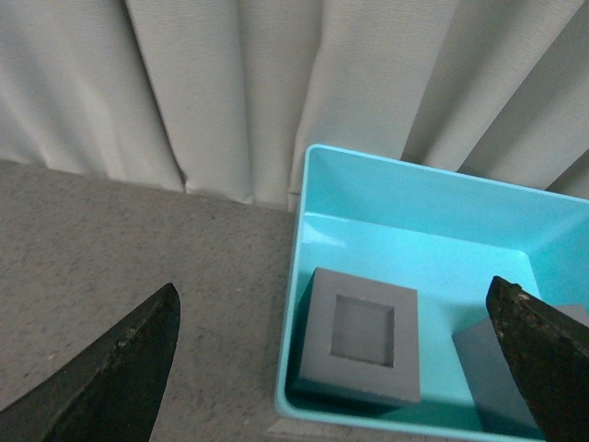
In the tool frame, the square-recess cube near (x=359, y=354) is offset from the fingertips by four centimetres to the right, sixteen centimetres down and eleven centimetres forward.
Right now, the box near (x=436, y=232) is thirty-nine centimetres from the gripper tips.
